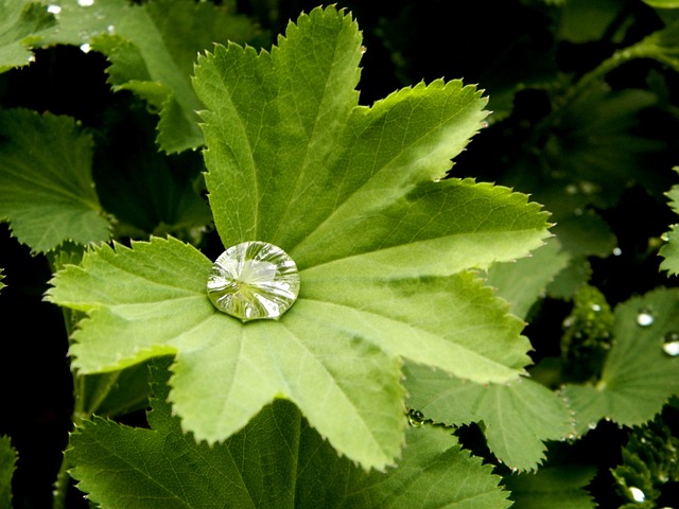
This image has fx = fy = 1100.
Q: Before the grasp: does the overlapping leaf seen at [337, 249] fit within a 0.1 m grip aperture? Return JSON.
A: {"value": true}
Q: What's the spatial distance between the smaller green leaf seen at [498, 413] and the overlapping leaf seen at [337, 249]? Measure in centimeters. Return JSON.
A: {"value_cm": 2.8}
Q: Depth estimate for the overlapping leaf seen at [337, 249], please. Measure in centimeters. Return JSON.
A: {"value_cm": 11.0}
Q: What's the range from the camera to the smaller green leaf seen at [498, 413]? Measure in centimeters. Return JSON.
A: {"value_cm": 12.2}
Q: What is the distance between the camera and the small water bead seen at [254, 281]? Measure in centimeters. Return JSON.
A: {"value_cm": 10.8}
